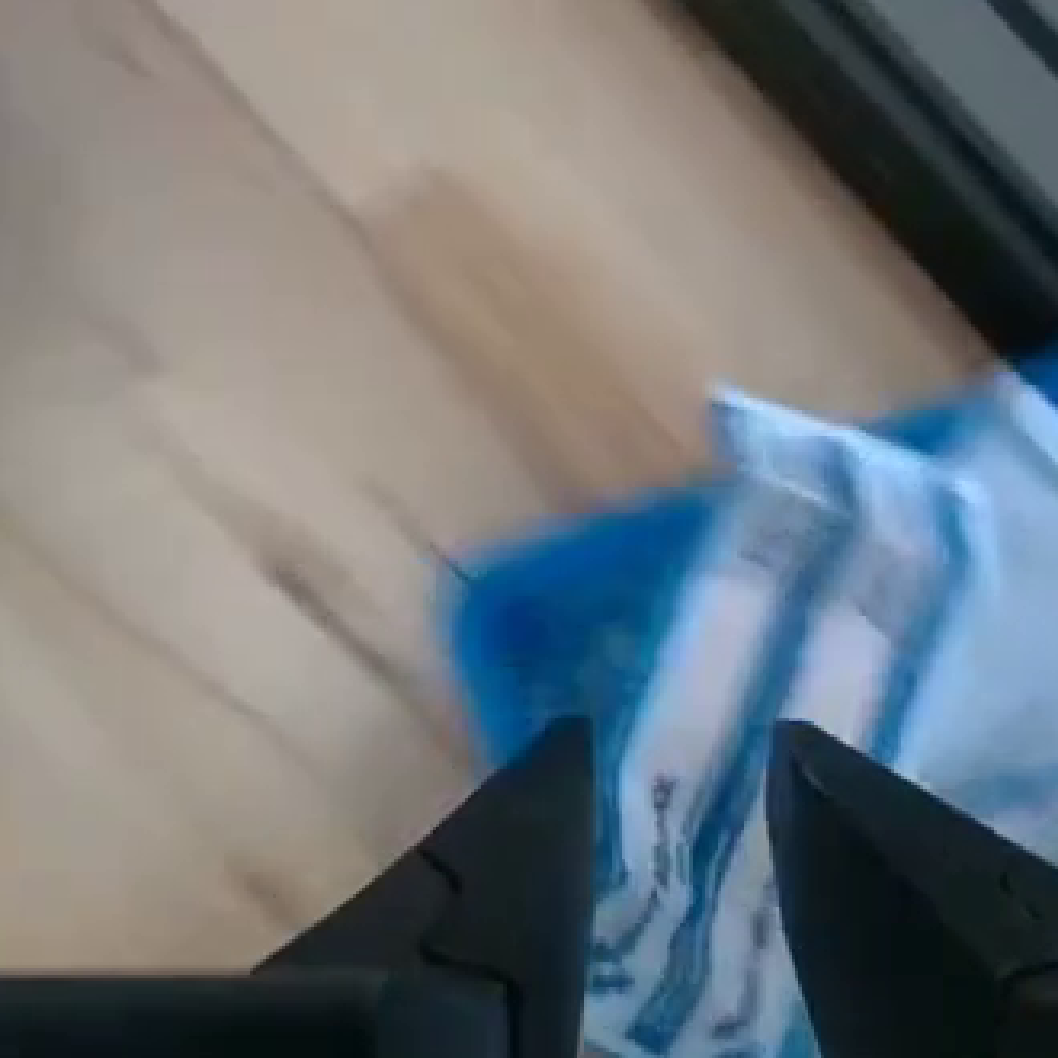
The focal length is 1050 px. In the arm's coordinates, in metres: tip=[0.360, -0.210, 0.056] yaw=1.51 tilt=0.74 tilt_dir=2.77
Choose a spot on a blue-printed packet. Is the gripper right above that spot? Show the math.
Blue-printed packet: at (716, 799)
Where the gripper would land: (633, 782)
Error right in the image ≈ 0.010 m
Error up in the image ≈ -0.001 m
Image right, in the arm's axes = (cos(yaw), sin(yaw)) = (cos(1.51), sin(1.51)) = (0.061, 0.998)
Image up, in the arm's axes = (-sin(yaw), cos(yaw)) = (-0.998, 0.061)
Move = error right × image right + error up × image up = 0.010 × (0.061, 0.998) + (-0.001) × (-0.998, 0.061) = (0.002, 0.010) m
Target = tip + move = (0.360, -0.210) + (0.002, 0.010) = (0.362, -0.200) m
Length of the move = √(0.002² + 0.010²) = 0.010 m
Lined up (within 0.02 m)? 0.010 < 0.02, so yes
